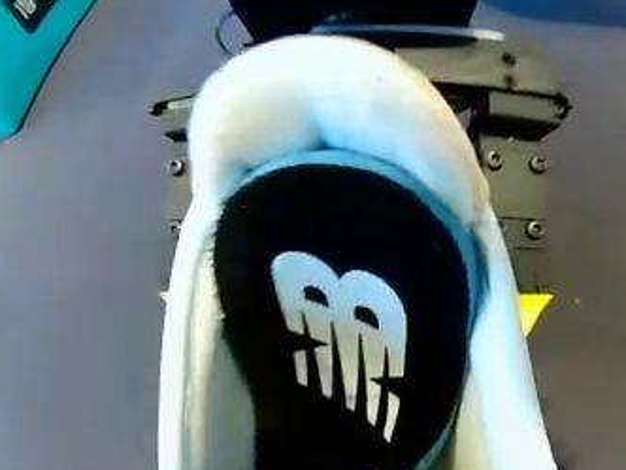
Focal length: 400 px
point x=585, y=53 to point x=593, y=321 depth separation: 54 millimeters
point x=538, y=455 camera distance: 59 millimeters
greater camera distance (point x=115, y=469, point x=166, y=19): Point x=166, y=19
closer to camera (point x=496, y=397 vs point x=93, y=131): Point x=496, y=397
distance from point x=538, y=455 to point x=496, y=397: 15 millimeters
